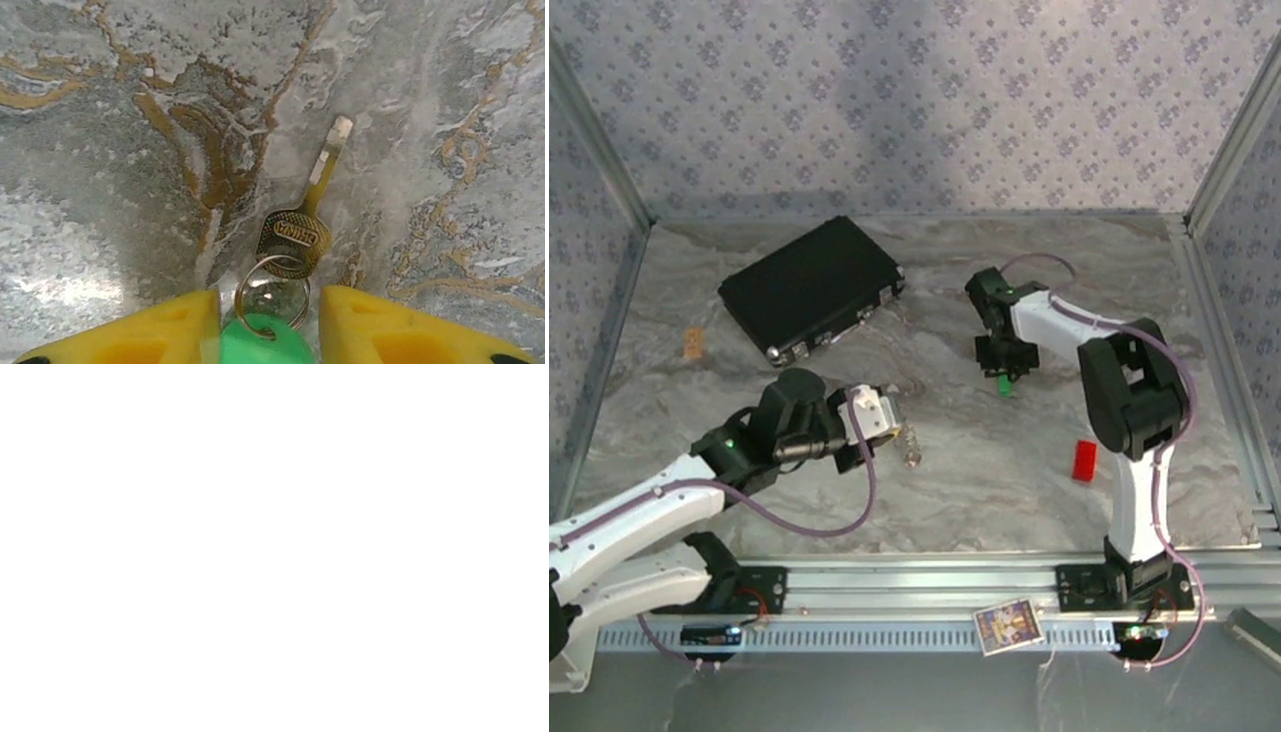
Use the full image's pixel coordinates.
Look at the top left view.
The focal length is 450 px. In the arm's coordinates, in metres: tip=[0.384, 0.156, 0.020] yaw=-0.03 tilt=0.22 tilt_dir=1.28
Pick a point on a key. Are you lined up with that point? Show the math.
Key: at (297, 234)
Going straight down, the gripper lands at: (270, 302)
Gap right in the image ≈ 0.007 m
Gap up in the image ≈ 0.016 m
Image right, in the arm's axes = (cos(yaw), sin(yaw)) = (cos(-0.03), sin(-0.03)) = (1.000, -0.030)
Image up, in the arm's axes = (-sin(yaw), cos(yaw)) = (0.030, 1.000)
Move = gap right × image right + gap up × image up = 0.007 × (1.000, -0.030) + 0.016 × (0.030, 1.000) = (0.007, 0.016) m
Goal = tip + move = (0.384, 0.156) + (0.007, 0.016) = (0.391, 0.172) m
Length of the move = √(0.007² + 0.016²) = 0.017 m
Lined up (within 0.02 m)? 0.017 < 0.02, so yes
